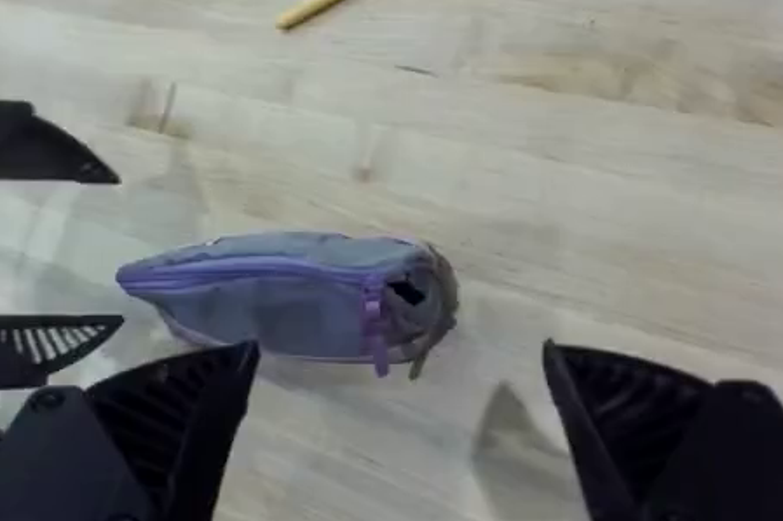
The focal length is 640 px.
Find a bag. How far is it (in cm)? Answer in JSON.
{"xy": [339, 298], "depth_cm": 37.9}
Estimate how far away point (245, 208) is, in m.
0.502
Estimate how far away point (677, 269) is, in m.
0.382
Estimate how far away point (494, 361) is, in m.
0.413
